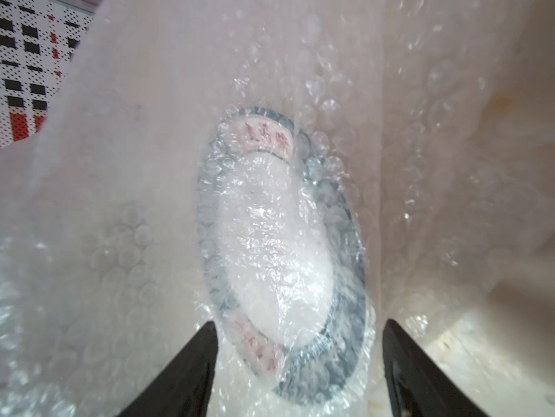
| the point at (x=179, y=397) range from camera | 76 mm |
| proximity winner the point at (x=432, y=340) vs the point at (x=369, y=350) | The point at (x=432, y=340) |
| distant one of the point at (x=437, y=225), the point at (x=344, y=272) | The point at (x=344, y=272) |
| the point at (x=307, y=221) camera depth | 155 mm |
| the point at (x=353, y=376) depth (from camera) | 140 mm |
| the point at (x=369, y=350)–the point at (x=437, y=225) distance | 78 mm |
